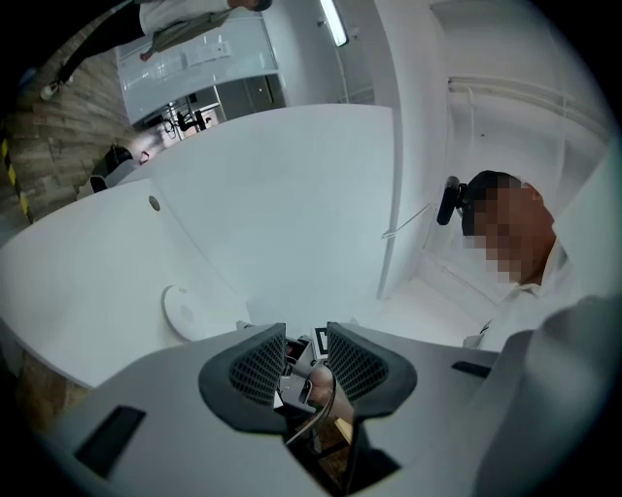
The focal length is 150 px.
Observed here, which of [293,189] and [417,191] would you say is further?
[417,191]

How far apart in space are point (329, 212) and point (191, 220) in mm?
740

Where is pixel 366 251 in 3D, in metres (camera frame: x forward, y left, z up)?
(1.333, -0.528, -0.021)

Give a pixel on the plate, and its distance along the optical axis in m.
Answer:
(183,312), 0.300 m

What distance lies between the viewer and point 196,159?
43.5 cm

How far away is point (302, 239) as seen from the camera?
0.886 meters

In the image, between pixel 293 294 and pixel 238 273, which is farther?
pixel 293 294

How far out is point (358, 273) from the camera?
1.439 metres

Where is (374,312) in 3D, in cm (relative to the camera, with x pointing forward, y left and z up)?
(213.6, -101.9, -100.1)

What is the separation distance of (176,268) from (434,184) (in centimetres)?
239.4

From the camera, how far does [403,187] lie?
1096mm

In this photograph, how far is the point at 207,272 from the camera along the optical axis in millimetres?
583

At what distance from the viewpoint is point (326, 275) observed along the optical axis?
1174 mm

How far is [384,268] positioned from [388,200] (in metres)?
0.915

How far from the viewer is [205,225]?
1.877 ft

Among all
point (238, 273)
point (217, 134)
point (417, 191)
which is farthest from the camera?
point (417, 191)

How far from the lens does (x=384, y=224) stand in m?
1.279

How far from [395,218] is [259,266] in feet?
4.104
